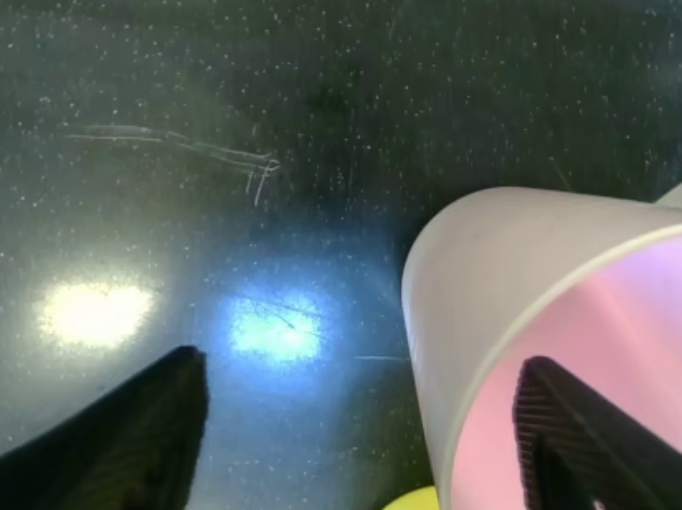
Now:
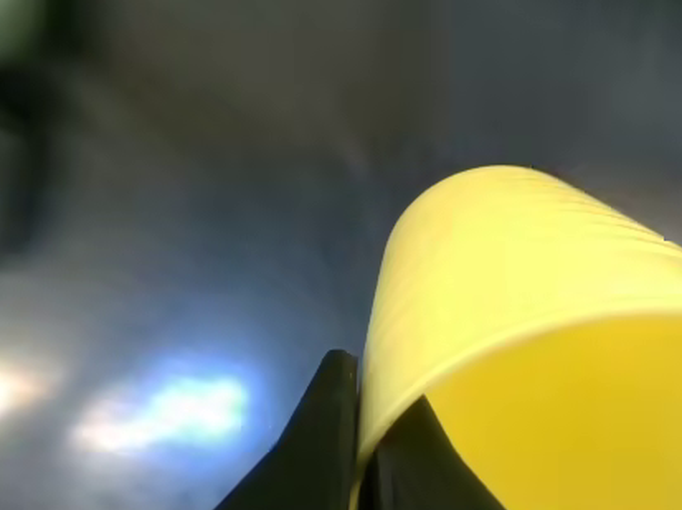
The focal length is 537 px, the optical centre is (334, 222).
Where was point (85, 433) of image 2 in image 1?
out of view
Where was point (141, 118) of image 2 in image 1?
out of view
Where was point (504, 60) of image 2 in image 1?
out of view
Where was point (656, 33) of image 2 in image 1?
out of view
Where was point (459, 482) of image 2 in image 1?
on the gripper
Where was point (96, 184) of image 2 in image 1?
out of view
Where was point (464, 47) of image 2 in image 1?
out of view
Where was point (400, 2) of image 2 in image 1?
out of view
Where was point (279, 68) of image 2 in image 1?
out of view
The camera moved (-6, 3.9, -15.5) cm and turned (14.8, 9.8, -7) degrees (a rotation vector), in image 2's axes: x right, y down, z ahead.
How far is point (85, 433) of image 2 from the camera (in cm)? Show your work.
Same point in image 1: out of view, so can't triangulate
Estimated depth ≈ 25.1 cm
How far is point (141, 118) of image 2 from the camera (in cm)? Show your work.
Same point in image 1: out of view, so can't triangulate
Estimated depth ≈ 25.6 cm
